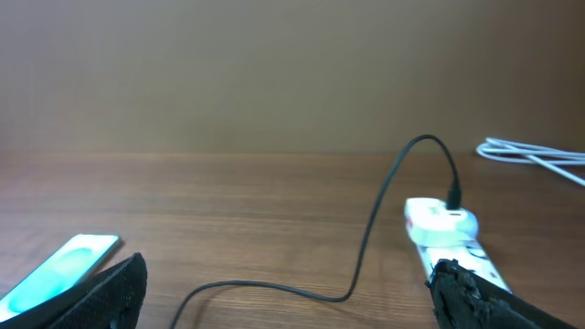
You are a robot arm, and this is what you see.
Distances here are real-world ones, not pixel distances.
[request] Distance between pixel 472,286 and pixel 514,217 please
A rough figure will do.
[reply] It's about 43 cm.
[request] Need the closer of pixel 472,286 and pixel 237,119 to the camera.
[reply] Pixel 472,286 is closer to the camera.
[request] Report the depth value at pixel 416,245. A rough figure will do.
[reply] Roughly 37 cm.
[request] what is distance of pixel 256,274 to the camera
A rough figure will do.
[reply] Approximately 34 cm.
